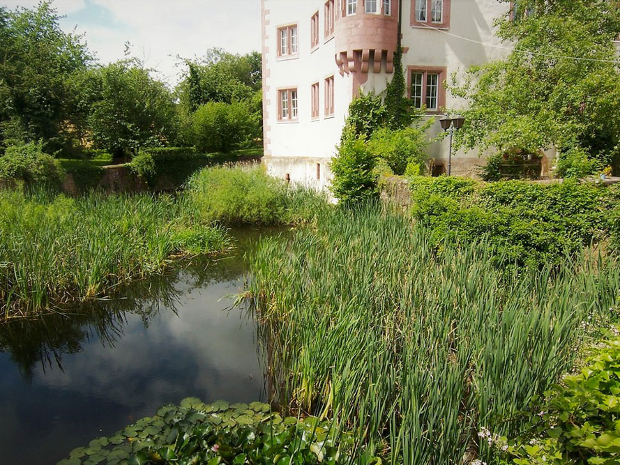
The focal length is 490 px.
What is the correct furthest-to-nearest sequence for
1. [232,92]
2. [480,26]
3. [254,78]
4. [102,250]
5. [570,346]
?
1. [254,78]
2. [232,92]
3. [480,26]
4. [102,250]
5. [570,346]

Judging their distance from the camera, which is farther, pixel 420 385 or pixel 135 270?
pixel 135 270

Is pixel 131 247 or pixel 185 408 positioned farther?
pixel 131 247

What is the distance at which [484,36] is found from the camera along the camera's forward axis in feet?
48.9

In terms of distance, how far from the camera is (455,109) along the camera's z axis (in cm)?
1453

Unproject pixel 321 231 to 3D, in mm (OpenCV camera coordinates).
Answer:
(245, -14, 10055)

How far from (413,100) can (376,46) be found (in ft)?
6.90

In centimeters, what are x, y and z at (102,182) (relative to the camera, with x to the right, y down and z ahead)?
(-775, -188, 1819)

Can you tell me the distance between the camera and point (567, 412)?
2626 mm

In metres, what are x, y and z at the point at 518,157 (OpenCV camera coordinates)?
(6.26, -2.26, 14.62)

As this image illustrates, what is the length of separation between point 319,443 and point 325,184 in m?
12.7

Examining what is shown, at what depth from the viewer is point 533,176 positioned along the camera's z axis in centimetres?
1455

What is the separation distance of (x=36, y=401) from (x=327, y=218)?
701 centimetres

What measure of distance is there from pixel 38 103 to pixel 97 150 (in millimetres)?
4752

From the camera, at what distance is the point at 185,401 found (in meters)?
4.68

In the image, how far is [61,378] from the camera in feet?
18.7

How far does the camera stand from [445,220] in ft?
26.2

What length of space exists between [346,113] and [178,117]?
449 inches

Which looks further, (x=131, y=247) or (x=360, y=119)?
(x=360, y=119)

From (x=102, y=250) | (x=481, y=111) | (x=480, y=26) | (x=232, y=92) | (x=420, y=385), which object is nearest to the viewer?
(x=420, y=385)

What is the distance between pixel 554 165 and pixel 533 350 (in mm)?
9836

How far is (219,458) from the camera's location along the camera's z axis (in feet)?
10.9

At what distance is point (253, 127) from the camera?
89.0 feet
